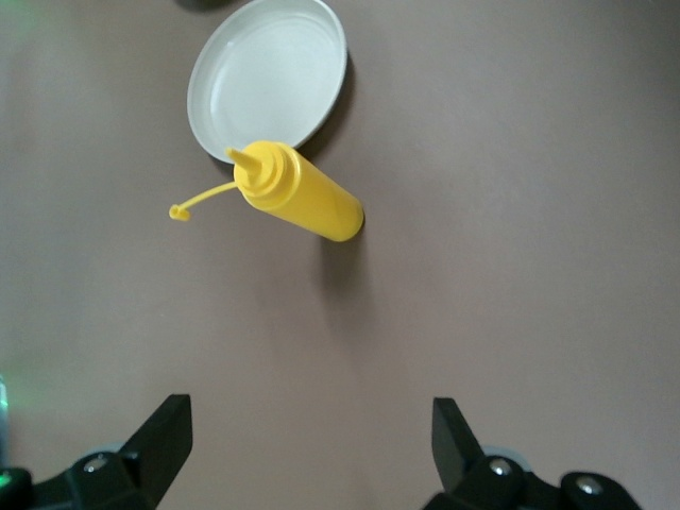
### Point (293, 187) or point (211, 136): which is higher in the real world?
Point (293, 187).

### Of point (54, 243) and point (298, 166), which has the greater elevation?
Point (298, 166).

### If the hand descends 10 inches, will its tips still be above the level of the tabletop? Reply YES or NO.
NO.

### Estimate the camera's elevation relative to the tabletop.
14.0 inches.

